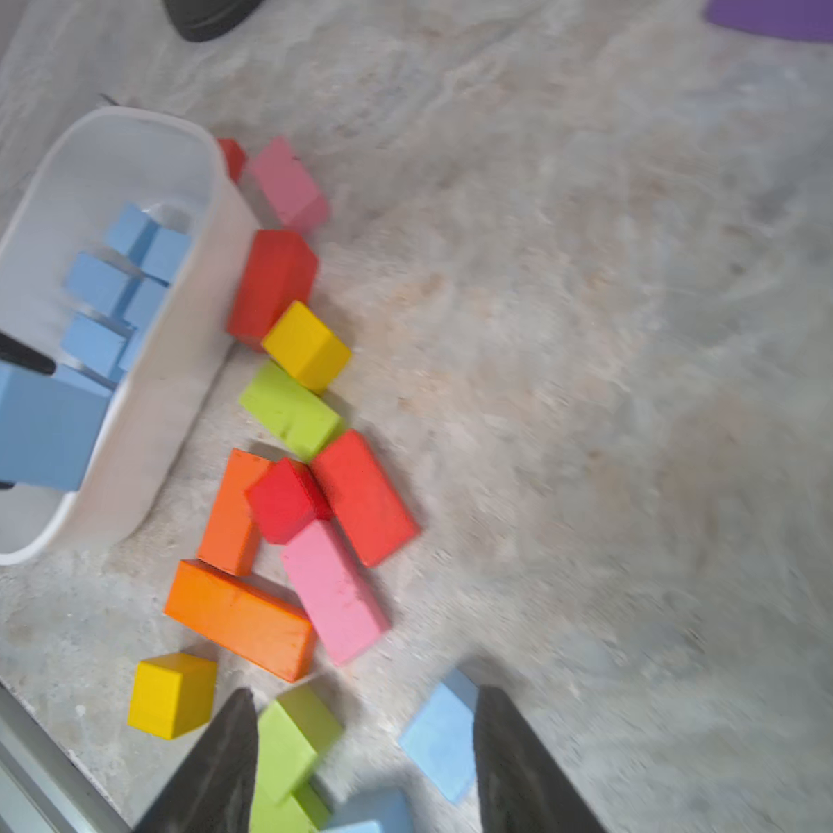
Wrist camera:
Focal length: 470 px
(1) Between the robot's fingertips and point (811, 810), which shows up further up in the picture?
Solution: the robot's fingertips
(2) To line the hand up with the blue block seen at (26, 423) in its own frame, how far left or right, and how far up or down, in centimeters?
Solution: left by 10.8 centimeters, up by 2.7 centimeters
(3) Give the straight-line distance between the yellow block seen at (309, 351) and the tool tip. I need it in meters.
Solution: roughly 0.177 meters
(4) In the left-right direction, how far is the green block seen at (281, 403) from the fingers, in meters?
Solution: left by 0.049 meters
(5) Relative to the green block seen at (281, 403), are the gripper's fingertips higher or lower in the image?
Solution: lower
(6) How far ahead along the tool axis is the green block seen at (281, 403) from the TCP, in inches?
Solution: roughly 7.0 inches
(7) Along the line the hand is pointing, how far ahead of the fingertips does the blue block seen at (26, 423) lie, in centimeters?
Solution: roughly 7.1 centimeters
